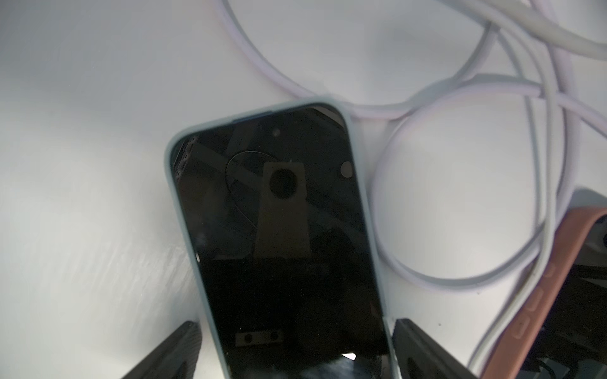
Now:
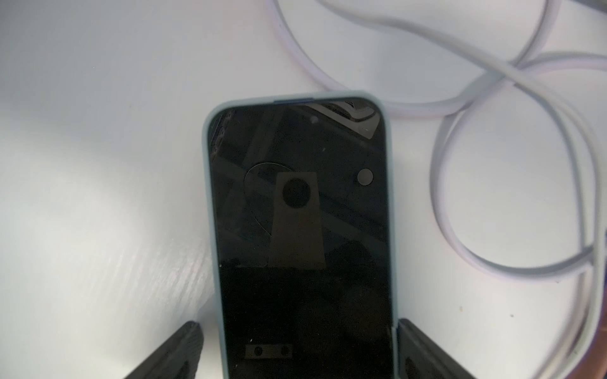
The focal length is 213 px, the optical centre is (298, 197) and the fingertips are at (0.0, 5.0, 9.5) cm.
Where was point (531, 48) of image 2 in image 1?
[469, 68]
